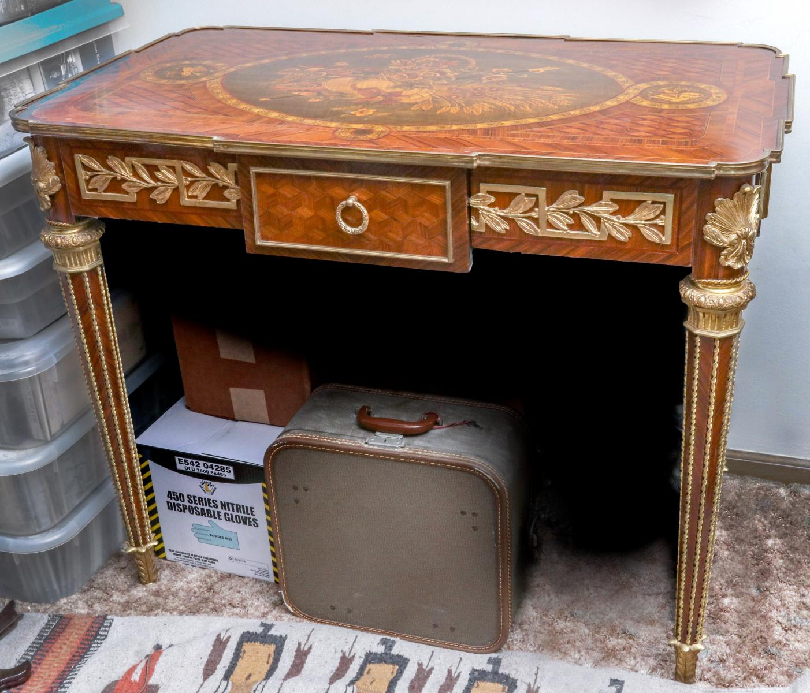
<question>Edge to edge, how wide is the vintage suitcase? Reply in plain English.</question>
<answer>Probably around 42 centimeters.</answer>
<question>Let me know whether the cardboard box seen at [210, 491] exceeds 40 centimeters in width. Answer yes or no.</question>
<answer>No</answer>
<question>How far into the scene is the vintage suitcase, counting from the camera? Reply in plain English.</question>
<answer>Maybe 231 centimeters.</answer>
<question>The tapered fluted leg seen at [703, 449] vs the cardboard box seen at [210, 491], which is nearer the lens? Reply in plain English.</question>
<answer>The tapered fluted leg is nearer the lens.</answer>
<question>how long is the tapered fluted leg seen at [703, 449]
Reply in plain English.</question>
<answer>Estimated 55 centimeters.</answer>
